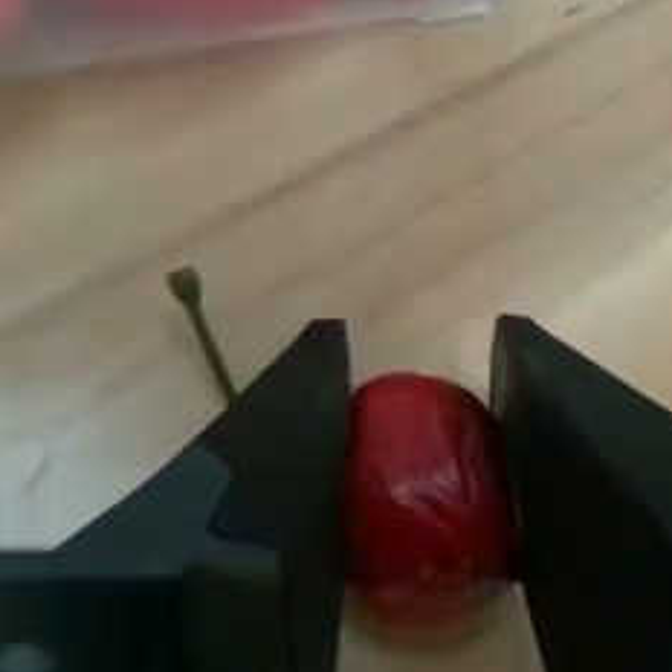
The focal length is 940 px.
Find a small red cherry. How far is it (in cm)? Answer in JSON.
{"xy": [427, 496], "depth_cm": 8.8}
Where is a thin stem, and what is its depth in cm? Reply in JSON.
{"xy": [210, 349], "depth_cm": 10.9}
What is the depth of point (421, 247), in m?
0.121
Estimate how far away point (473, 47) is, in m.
0.139
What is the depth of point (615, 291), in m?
0.123
